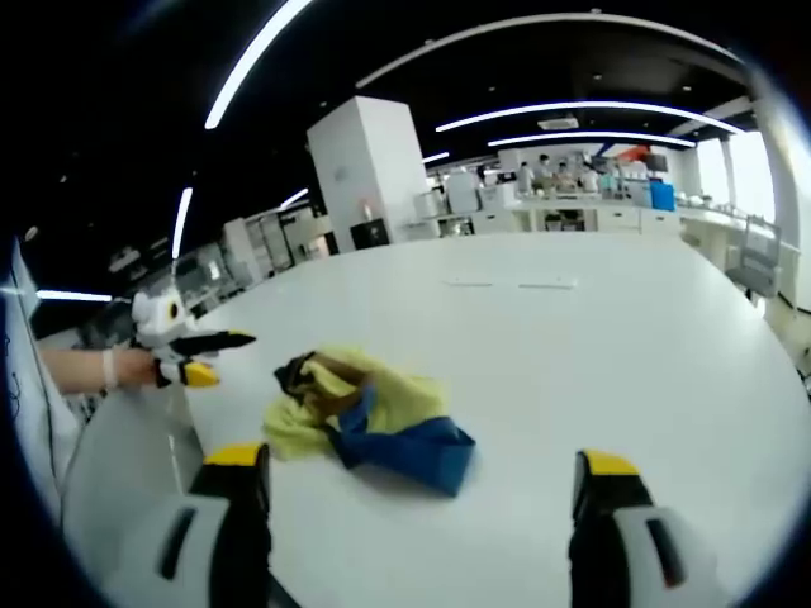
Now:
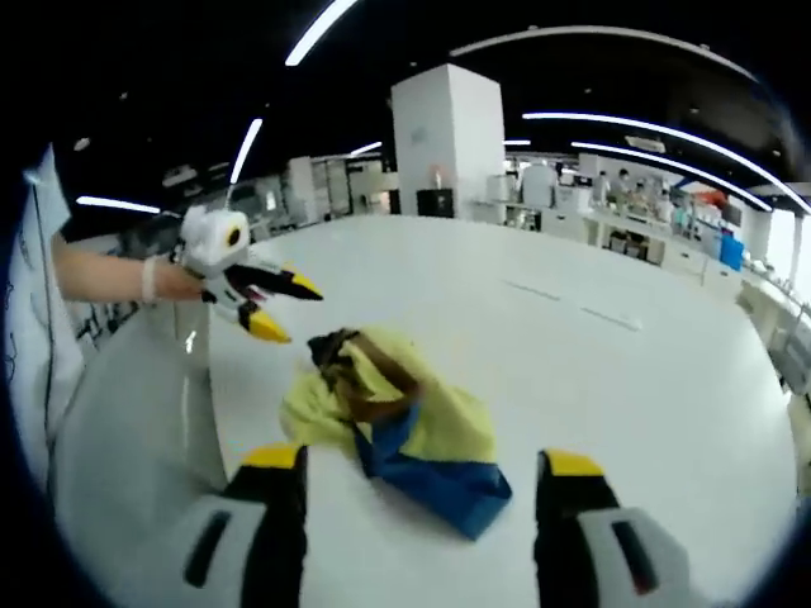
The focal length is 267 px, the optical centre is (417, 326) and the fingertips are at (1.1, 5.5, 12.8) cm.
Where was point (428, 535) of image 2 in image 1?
[410, 499]
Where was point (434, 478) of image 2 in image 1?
[397, 442]
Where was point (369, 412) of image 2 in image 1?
[333, 407]
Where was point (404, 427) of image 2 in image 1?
[361, 407]
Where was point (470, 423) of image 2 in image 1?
[417, 389]
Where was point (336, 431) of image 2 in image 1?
[311, 436]
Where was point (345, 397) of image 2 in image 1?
[313, 405]
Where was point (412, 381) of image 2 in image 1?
[364, 374]
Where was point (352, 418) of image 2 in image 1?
[322, 420]
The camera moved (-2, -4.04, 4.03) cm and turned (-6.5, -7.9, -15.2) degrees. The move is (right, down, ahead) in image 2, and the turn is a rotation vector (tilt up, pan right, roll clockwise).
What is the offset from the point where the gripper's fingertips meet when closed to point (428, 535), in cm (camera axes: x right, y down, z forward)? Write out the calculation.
In image 1: (410, 499)
Lens distortion: too large to triangulate
Estimated depth ≈ 15.1 cm
Right of the camera ≈ 0.8 cm
Down from the camera ≈ 15.3 cm
From the fingertips = (right, down, depth) - fingertips = (0.8, 15.3, 15.1) - (1.1, 5.5, 12.8) = (-0.3, 9.8, 2.3) cm
Would closing now pinch that exact spot? no
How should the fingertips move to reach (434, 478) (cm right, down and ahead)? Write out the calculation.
In image 1: (397, 442)
Lens distortion: too large to triangulate
Estimated depth ≈ 15.7 cm
Right of the camera ≈ 1.1 cm
Down from the camera ≈ 10.1 cm
From the fingertips = (right, down, depth) - fingertips = (1.1, 10.1, 15.7) - (1.1, 5.5, 12.8) = (0.0, 4.6, 2.9) cm
Would closing now pinch that exact spot? no
